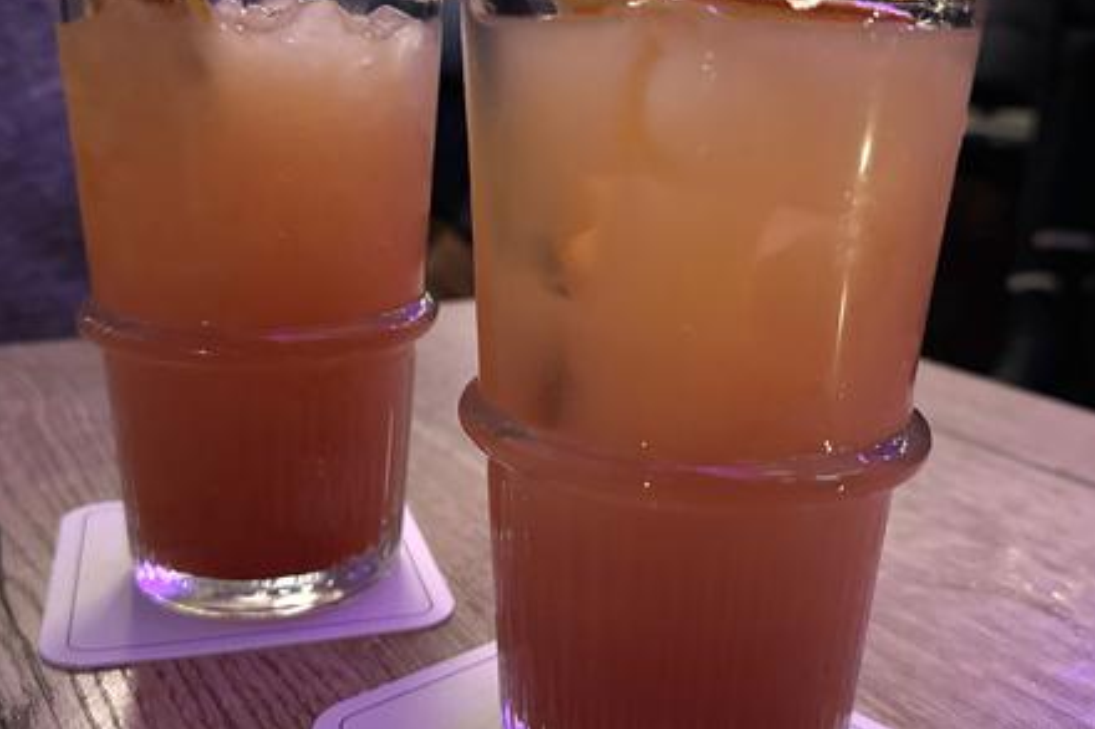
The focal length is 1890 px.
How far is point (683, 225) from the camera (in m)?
0.339
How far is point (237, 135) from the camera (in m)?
0.406
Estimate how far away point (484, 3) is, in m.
0.353
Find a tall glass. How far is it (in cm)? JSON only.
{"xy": [257, 272], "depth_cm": 41.3}
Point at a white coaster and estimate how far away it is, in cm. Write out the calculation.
Location: (158, 633)
Edge pixels: (48, 603), (451, 603)
Apparent span = 451 - 48 = 403 px
True span ≈ 8.8 cm
Distance from the camera = focal length × true span / apparent span = 1890 × 8.8 / 403 = 41.3 cm
